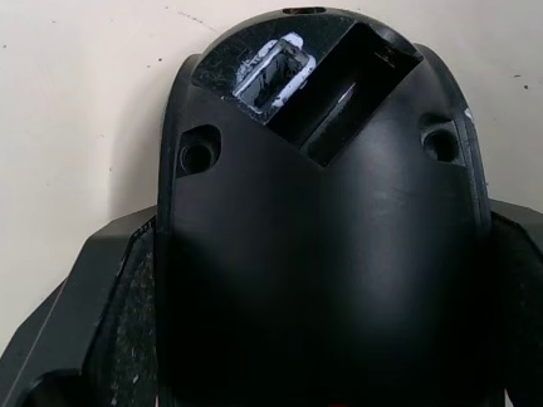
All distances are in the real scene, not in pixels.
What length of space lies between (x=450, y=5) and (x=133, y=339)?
0.336 feet

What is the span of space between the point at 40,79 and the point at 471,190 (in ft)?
0.327

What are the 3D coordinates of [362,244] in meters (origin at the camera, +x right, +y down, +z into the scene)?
(0.014, 0.006, 0.076)

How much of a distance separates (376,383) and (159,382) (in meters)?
0.034

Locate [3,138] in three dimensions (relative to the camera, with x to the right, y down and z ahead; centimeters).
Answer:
(-6.3, -1.5, 11.4)

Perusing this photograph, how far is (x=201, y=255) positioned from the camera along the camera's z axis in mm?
78

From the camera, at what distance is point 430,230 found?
0.254 ft

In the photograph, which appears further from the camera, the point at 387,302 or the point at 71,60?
the point at 71,60

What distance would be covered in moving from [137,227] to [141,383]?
24 mm

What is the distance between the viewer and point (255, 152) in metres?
0.079

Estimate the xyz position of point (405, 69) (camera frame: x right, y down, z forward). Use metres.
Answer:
(0.024, -0.024, 0.089)

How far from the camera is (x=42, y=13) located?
0.120 m

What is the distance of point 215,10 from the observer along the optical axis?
0.387 ft

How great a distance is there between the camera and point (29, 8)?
0.395 ft

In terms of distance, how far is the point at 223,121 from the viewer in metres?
0.082

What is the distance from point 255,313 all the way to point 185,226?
1.8 centimetres

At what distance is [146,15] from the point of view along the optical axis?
0.119 m

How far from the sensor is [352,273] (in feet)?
0.249

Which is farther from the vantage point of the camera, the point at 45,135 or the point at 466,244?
the point at 45,135

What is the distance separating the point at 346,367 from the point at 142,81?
0.258 feet
